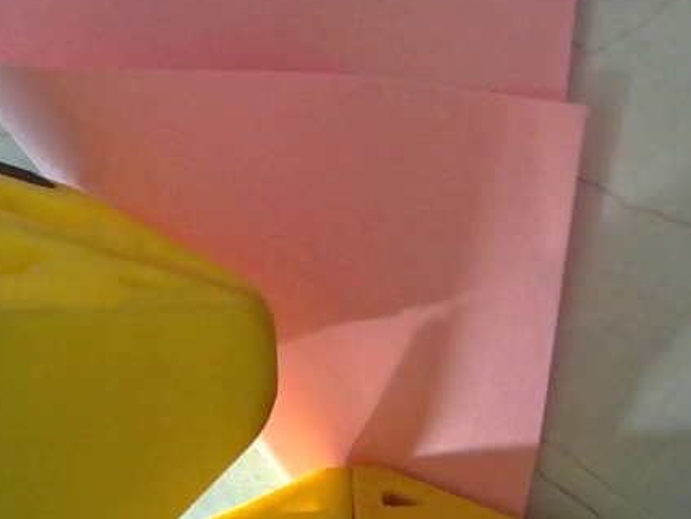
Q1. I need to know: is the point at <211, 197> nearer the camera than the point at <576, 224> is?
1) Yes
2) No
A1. 2

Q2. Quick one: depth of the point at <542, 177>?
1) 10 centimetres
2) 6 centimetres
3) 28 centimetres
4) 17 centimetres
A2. 2

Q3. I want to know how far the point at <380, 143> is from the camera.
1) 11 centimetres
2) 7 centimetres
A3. 2

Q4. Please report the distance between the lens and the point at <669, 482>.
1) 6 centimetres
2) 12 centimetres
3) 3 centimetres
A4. 1

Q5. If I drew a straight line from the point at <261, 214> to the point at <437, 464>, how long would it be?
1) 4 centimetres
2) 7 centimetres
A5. 1

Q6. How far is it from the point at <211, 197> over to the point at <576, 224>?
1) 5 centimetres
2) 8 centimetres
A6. 1

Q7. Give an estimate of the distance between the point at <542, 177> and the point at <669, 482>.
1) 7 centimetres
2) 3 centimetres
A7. 2

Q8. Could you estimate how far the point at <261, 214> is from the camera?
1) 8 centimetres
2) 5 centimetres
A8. 1

